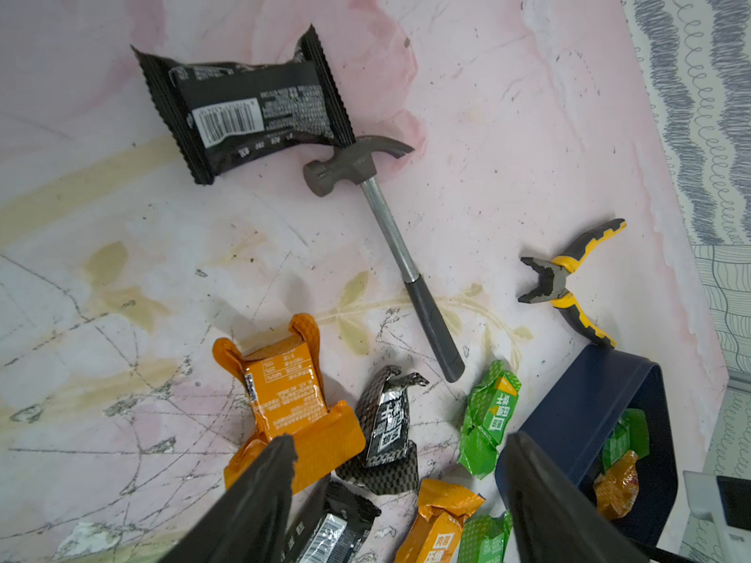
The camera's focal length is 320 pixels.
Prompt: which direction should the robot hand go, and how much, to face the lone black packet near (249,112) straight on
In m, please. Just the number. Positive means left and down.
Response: (0.065, -0.085)

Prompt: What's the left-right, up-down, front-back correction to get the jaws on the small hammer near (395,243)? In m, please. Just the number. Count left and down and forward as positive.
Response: (0.003, -0.016, 0.119)

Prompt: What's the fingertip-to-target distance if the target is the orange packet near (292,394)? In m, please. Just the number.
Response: 0.086

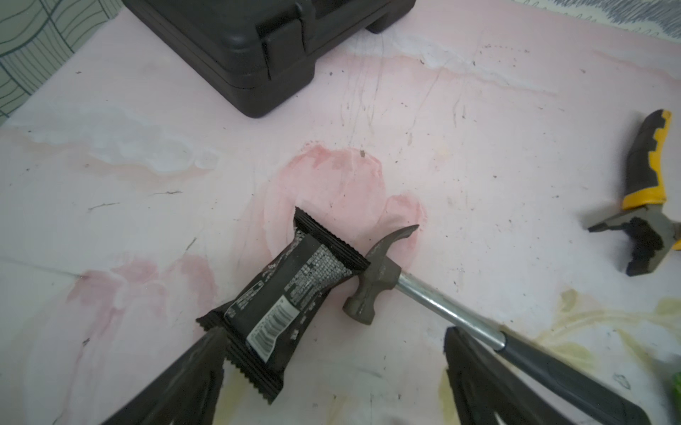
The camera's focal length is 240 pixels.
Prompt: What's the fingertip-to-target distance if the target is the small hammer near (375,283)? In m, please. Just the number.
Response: 0.046

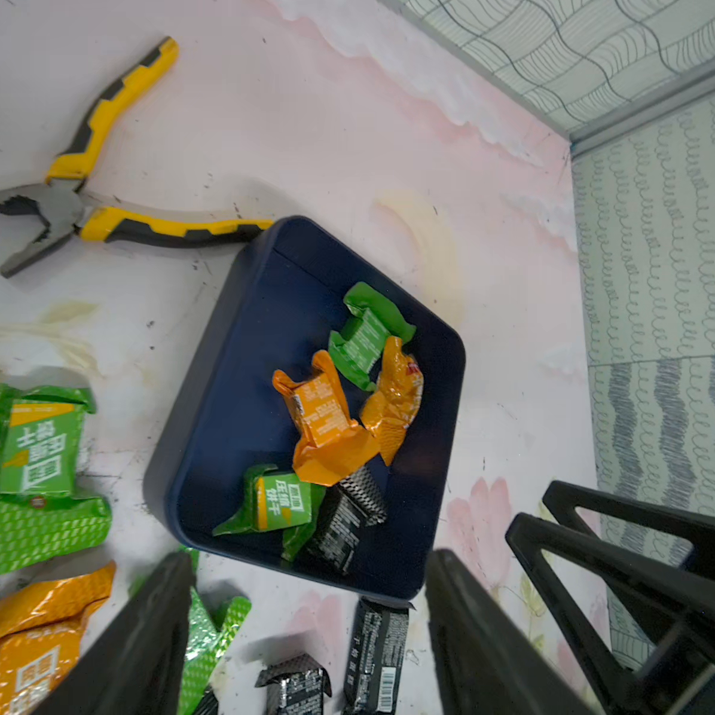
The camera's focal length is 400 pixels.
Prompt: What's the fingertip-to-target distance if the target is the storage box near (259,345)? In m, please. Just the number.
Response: 0.200

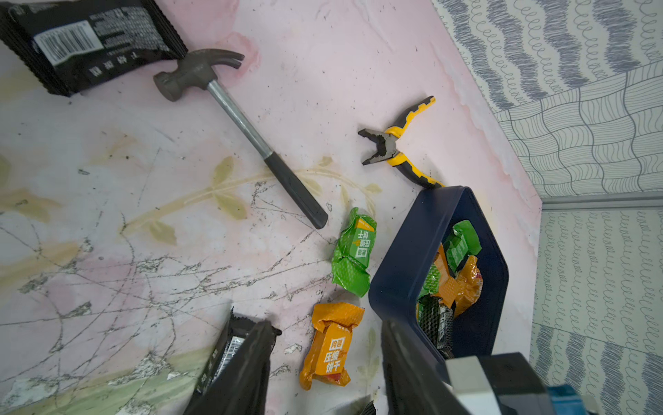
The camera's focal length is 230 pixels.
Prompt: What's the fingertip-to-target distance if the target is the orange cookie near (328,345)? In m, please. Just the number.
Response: 0.136

